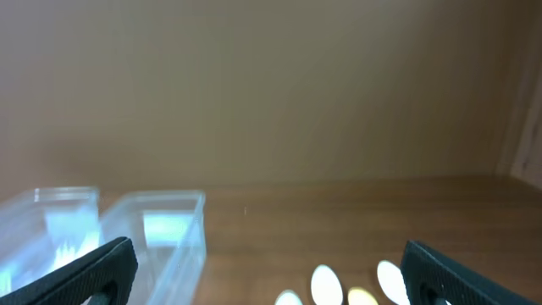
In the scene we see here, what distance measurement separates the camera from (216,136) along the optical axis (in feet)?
2.017

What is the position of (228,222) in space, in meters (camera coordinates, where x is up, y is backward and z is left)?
(-0.132, -0.511, 0.075)

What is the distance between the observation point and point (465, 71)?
0.557m

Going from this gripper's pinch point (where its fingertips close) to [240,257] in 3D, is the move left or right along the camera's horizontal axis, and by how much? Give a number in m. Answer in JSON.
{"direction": "left", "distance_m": 0.042}

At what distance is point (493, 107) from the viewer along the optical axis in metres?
0.582

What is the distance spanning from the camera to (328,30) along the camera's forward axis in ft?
1.749

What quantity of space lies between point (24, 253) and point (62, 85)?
0.338 m

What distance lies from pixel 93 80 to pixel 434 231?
709 millimetres

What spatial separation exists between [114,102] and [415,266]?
25.40 inches

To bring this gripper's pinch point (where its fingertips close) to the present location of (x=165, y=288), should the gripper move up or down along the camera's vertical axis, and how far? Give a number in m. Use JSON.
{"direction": "down", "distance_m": 0.094}

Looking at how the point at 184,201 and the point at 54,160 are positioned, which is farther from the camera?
the point at 54,160

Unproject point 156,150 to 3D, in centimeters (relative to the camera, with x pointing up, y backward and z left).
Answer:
(0.3, -62.8, 25.7)

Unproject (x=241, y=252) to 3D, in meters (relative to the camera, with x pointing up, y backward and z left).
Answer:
(-0.157, -0.430, 0.042)

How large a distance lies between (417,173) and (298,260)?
401 mm

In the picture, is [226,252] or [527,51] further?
[527,51]

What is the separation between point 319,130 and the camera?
606 millimetres

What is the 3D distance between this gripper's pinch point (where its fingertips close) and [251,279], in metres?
0.314

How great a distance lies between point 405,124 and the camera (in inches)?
23.58

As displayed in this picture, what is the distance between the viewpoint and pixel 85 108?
23.40 inches

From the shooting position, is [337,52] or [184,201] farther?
[337,52]

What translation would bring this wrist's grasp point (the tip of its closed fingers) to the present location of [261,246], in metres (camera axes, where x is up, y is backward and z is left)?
(-0.117, -0.346, 0.011)

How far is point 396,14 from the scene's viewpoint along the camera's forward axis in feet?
1.712

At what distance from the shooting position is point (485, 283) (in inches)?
2.54

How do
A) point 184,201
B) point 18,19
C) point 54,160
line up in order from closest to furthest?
point 184,201
point 18,19
point 54,160

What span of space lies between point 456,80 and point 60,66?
821 mm

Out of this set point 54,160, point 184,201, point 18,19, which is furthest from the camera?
point 54,160

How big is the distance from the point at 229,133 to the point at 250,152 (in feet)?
0.205
